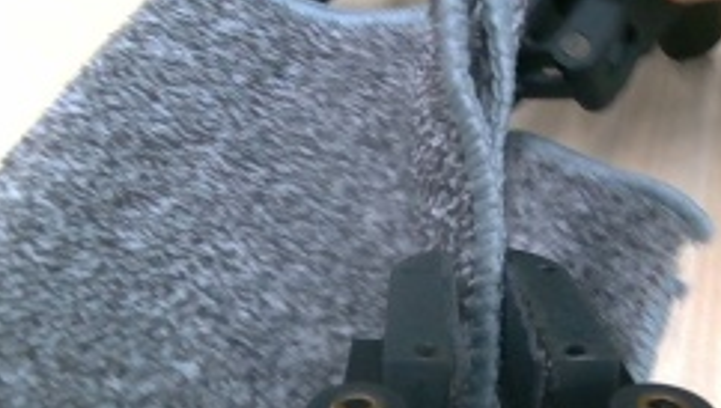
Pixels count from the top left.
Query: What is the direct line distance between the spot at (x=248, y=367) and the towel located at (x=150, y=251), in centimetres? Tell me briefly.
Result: Straight-line distance, the spot at (x=248, y=367) to the towel located at (x=150, y=251): 3.5 centimetres.
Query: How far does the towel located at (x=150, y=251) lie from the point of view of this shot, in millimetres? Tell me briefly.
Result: The camera sees the towel located at (x=150, y=251) at a depth of 148 millimetres.
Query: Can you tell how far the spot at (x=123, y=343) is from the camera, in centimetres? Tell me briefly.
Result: Along the camera's viewing axis, the spot at (x=123, y=343) is 13.6 centimetres out.
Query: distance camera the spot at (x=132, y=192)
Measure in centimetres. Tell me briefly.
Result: Measured from the camera, the spot at (x=132, y=192) is 15.6 centimetres away.
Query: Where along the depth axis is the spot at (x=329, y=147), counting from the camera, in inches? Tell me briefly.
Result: The spot at (x=329, y=147) appears at a camera distance of 6.7 inches.
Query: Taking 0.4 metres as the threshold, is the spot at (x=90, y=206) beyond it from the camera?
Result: No
